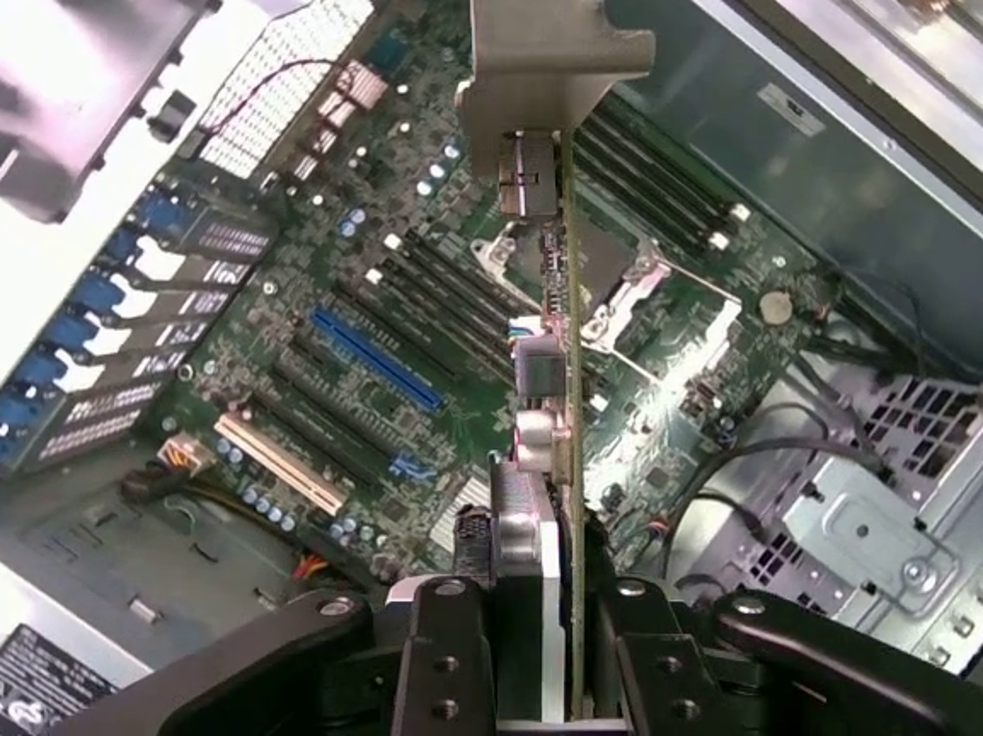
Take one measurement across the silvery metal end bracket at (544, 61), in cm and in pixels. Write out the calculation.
Physical span ≈ 2.6 cm
Edge pixels: (474, 61), (653, 61)
Span in pixels = 653 − 474 = 179 px
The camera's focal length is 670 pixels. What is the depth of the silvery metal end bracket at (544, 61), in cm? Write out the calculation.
Distance from the camera = focal length × physical span ÷ span in pixels = 670 × 2.6 ÷ 179 = 9.7 cm
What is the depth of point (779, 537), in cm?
40.7
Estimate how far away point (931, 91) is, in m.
0.418
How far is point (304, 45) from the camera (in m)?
0.306
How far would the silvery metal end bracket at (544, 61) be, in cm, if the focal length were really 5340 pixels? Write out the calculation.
Distance from the camera = focal length × physical span ÷ span in pixels = 5340 × 2.6 ÷ 179 = 77.6 cm
